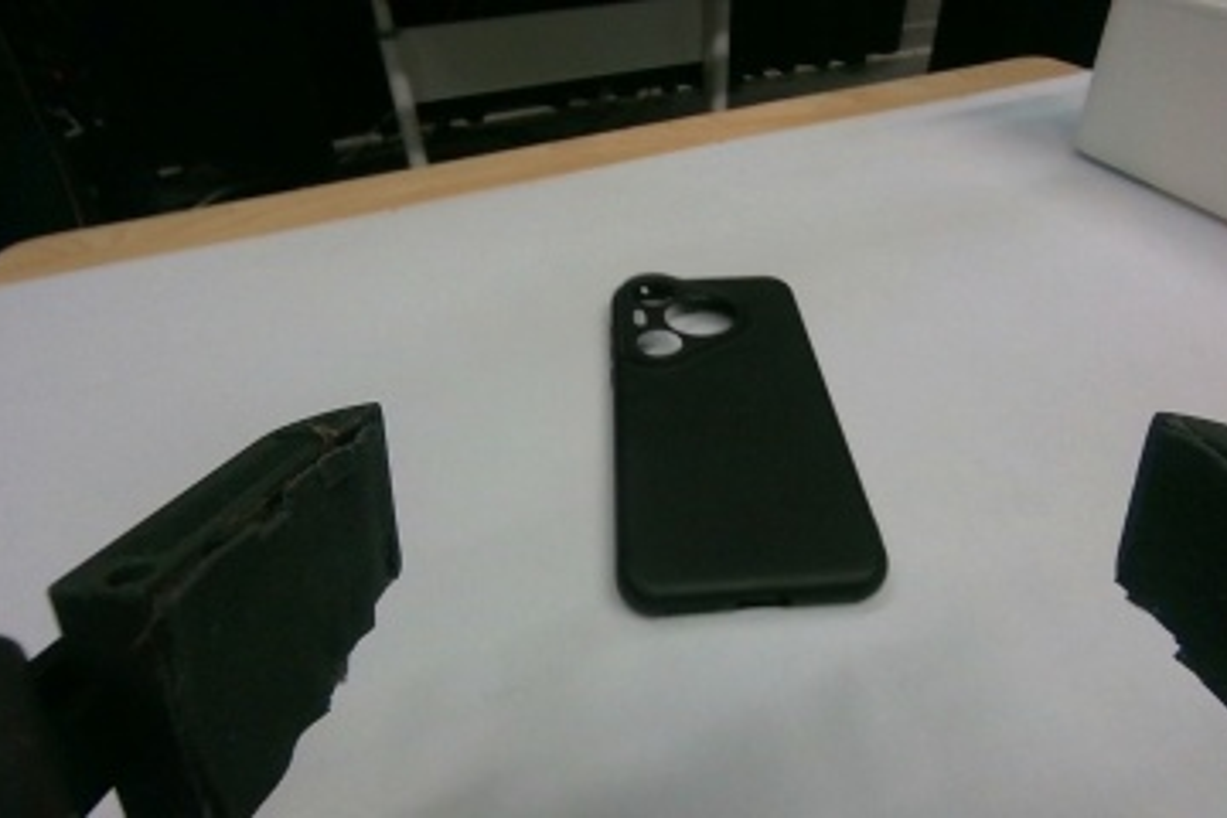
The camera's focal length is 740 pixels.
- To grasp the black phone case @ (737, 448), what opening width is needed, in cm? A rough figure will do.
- 7 centimetres
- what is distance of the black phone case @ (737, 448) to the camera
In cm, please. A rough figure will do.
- 24 centimetres
